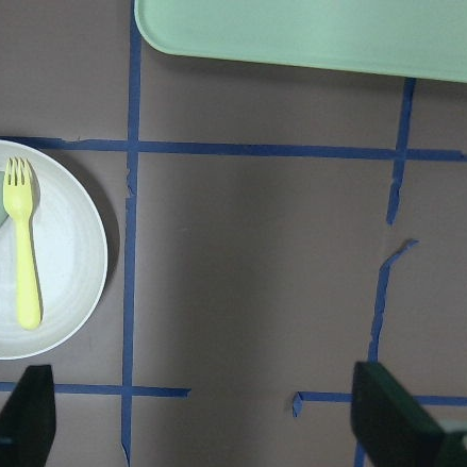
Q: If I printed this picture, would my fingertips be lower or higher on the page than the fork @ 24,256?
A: lower
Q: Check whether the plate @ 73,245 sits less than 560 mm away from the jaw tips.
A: yes
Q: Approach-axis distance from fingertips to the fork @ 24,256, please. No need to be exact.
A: 29 cm
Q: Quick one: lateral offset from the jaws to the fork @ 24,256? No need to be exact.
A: 15 cm to the left
